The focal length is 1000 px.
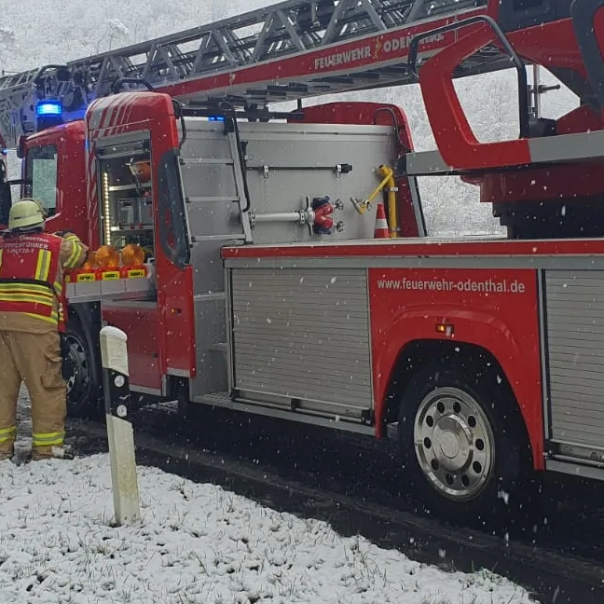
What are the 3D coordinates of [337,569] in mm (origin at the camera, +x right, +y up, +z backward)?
(166, -1218, -4745)

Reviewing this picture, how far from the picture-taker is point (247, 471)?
682 centimetres

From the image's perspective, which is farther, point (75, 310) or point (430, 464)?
point (75, 310)

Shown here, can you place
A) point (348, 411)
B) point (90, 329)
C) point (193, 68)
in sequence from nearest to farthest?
1. point (348, 411)
2. point (90, 329)
3. point (193, 68)

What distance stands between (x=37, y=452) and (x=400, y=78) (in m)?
3.92

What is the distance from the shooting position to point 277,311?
6550mm

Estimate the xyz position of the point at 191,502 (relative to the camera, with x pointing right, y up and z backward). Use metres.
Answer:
(-0.62, -1.12, -5.78)

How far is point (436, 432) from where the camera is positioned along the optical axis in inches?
218

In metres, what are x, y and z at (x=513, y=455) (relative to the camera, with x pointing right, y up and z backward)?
(1.06, -0.77, -5.13)

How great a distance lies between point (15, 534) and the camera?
17.7ft

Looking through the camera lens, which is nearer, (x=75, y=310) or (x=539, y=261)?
(x=539, y=261)

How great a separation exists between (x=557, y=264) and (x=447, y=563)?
1.51 meters

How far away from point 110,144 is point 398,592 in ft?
15.1

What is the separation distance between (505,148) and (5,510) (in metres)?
3.45

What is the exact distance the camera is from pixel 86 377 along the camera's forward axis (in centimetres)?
837

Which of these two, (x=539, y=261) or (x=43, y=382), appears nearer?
(x=539, y=261)

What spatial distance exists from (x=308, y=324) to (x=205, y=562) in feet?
6.10

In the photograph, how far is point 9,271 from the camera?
683cm

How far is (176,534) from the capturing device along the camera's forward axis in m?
5.26

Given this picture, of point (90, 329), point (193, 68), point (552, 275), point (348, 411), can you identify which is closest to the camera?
point (552, 275)

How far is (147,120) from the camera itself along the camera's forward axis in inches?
287

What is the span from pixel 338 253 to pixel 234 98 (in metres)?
3.31

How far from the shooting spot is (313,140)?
26.7ft
